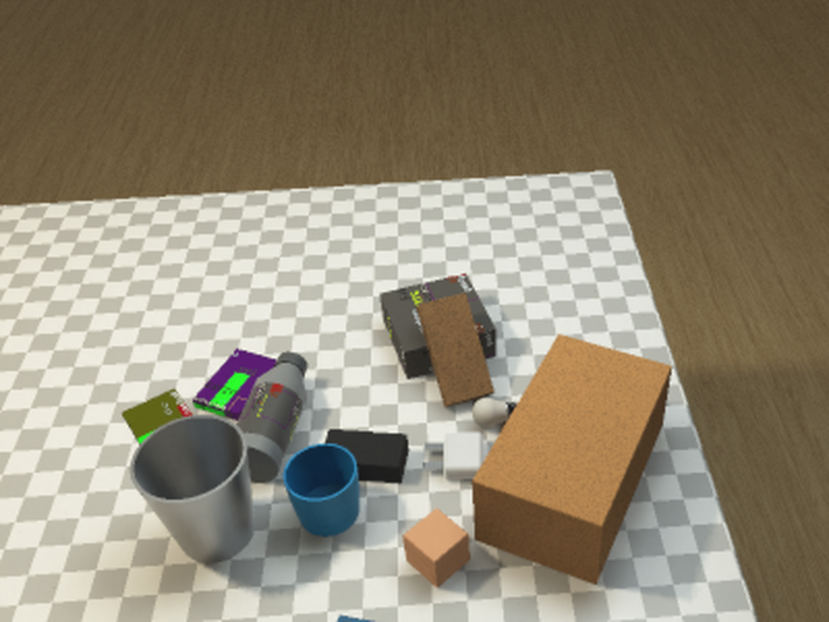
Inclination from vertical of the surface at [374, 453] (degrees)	89 deg
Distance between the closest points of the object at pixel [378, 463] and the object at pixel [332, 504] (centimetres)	0.6 cm
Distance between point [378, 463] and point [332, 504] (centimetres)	7.0 cm
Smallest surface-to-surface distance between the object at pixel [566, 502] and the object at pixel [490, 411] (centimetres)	1.1 cm
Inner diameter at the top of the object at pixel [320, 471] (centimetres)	5.6 cm
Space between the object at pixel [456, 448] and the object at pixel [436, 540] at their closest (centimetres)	5.4 cm
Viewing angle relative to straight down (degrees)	50 deg
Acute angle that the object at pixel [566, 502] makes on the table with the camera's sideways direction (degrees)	62 deg
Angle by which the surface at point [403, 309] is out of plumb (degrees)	90 deg
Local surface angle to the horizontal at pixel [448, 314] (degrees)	37 deg
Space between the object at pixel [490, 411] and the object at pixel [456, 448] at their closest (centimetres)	1.1 cm
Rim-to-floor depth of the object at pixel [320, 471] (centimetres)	4.8 cm
